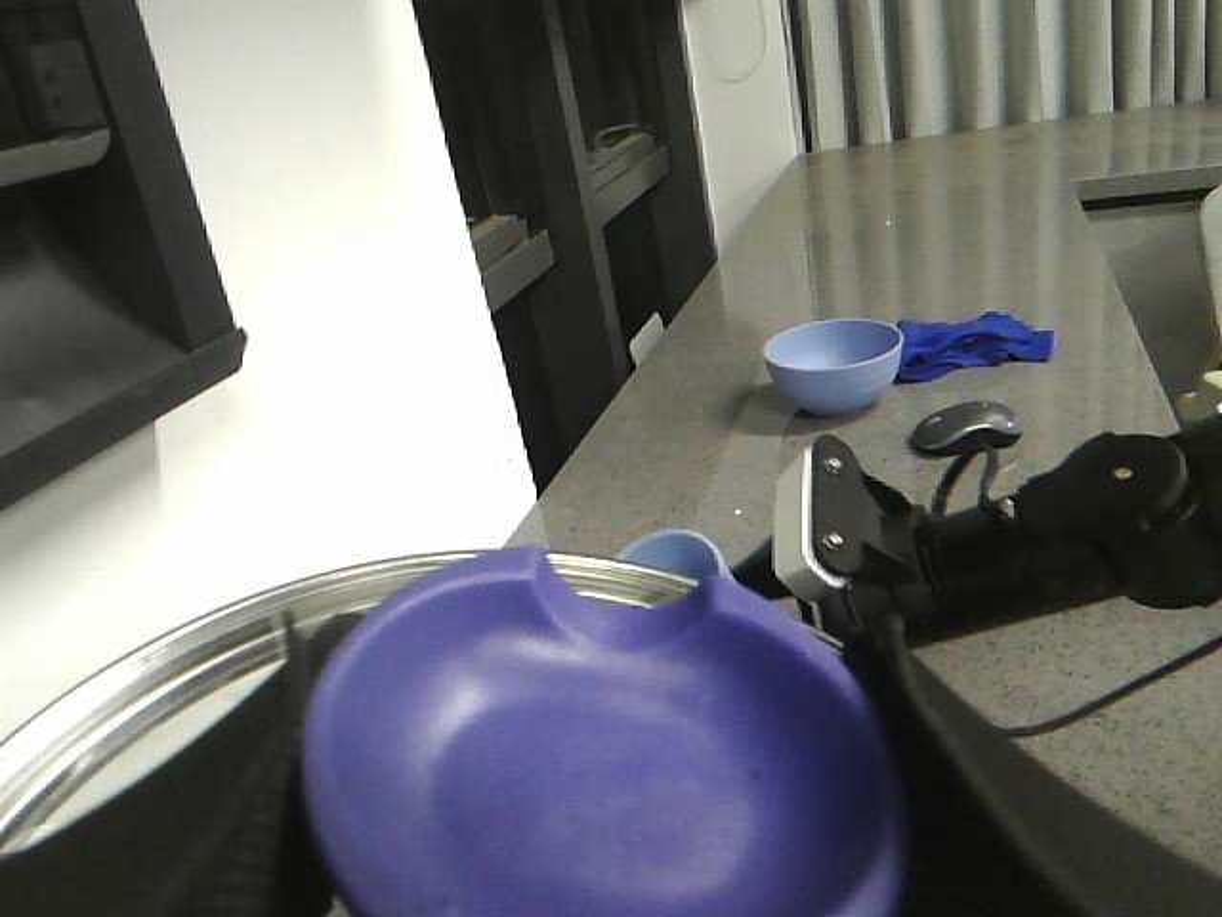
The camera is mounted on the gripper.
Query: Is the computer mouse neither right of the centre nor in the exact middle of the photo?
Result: no
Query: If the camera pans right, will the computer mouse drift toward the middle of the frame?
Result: yes
